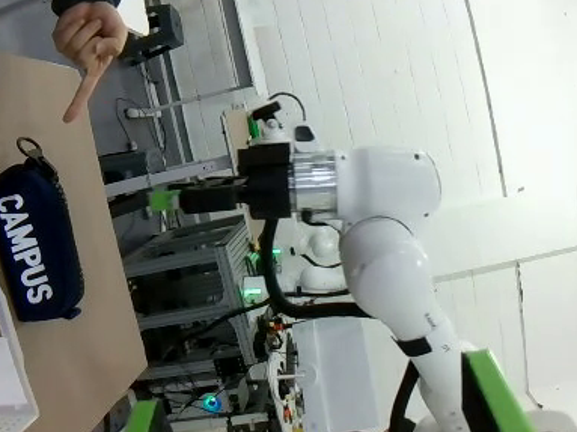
Looking at this photo, would you say the surface at (59, 143) is nearer to the camera than the surface at (529, 63)? Return a boolean.
true
Looking at this photo, would you say the surface at (118, 377) is nearer to the camera than the surface at (478, 259)? Return a boolean.
true
Looking at this photo, would you say the surface at (276, 85) is nearer to the camera than the surface at (338, 389)? Return a boolean.
false
So how far away from us is the surface at (487, 38) in this picture?
11.5 ft
